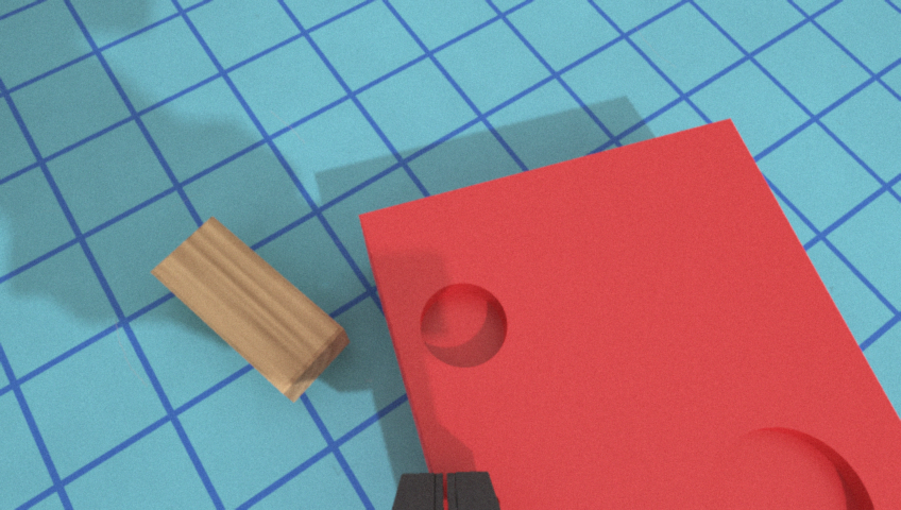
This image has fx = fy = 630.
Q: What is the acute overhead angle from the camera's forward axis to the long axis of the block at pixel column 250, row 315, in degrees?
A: 55
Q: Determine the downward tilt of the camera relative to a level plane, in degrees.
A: 68
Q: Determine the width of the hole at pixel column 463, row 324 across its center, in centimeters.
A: 2.7
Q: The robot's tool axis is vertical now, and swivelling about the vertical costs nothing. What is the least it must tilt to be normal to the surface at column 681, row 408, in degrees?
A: 0
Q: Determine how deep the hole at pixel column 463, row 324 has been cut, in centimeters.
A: 1.0
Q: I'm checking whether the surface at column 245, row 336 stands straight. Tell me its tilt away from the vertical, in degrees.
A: 90
